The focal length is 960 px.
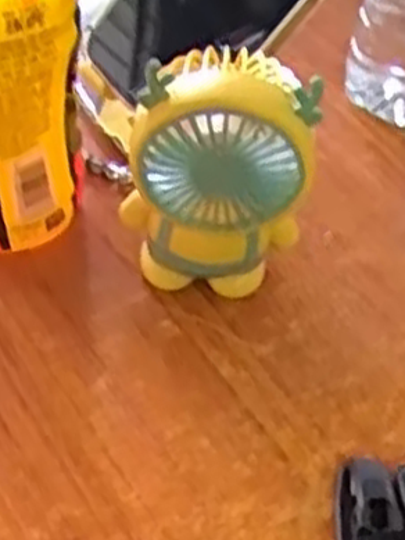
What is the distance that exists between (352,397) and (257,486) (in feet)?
0.19

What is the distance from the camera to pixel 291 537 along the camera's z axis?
349 mm

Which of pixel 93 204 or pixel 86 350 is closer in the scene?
pixel 86 350

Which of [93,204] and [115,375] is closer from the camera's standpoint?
[115,375]

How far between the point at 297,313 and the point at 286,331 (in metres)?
0.01

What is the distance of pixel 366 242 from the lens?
0.45 meters

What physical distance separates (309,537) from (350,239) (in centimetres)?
15.2

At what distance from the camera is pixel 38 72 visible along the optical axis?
35.4cm

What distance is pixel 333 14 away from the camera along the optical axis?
1.686ft

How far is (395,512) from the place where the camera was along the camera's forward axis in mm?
338

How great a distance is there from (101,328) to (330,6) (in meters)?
0.22

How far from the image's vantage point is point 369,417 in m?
0.39

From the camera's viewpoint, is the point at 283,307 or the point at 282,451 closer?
the point at 282,451

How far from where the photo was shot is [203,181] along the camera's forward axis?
1.194ft

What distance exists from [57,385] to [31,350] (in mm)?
20

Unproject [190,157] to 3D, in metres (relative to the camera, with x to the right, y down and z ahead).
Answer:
(-0.005, -0.041, 0.356)

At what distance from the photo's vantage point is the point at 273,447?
1.217ft

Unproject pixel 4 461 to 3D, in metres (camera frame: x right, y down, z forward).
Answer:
(-0.075, 0.073, 0.357)

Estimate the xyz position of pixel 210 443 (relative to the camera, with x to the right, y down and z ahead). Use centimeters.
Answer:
(0.3, 6.7, 37.0)

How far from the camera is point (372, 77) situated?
19.76 inches

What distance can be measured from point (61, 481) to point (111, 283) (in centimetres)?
10.0
